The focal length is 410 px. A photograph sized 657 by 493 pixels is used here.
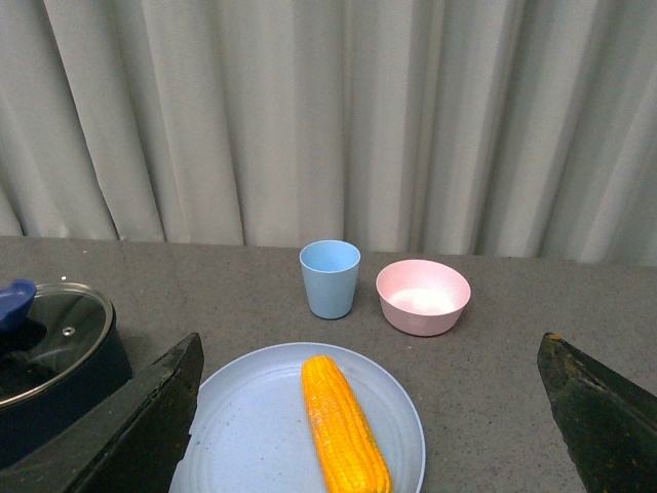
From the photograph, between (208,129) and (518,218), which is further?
(518,218)

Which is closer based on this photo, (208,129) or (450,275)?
(450,275)

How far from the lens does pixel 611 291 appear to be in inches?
23.28

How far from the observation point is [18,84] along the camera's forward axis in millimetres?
585

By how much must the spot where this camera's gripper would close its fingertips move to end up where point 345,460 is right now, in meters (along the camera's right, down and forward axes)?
(0.005, 0.140, 0.216)

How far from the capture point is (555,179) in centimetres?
62.3

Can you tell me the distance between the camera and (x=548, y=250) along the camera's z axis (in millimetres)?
708

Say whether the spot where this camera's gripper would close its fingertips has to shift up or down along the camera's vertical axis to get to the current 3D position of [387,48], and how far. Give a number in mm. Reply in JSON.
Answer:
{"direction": "up", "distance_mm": 294}

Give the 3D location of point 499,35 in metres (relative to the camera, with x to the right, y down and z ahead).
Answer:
(0.220, -0.279, 0.523)

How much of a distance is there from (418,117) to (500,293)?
28.3cm

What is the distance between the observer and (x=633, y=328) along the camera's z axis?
0.52m

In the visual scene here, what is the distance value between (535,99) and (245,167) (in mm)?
442

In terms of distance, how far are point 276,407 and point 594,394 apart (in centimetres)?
37.5

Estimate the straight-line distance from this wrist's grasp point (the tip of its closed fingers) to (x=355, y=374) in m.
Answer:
0.35

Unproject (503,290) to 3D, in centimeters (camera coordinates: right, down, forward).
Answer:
(25.6, 5.7, 59.8)

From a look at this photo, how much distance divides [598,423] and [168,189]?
2.297 feet

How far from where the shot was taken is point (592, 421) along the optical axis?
8.2 cm

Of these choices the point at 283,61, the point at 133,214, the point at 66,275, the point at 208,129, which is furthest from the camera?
the point at 133,214

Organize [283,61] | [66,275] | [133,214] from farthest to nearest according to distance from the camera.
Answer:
[133,214]
[66,275]
[283,61]

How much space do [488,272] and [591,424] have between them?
592 mm

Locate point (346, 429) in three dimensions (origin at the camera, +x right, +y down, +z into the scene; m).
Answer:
(0.015, 0.149, 0.340)

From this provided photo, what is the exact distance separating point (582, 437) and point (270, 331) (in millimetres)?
464

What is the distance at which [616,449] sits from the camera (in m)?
0.08

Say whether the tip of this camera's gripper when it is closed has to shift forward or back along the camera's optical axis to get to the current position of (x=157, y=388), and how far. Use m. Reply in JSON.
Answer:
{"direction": "back", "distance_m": 0.023}

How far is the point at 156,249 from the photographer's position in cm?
71.5

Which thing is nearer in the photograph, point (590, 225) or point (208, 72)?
point (208, 72)

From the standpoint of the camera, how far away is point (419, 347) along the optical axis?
0.49 m
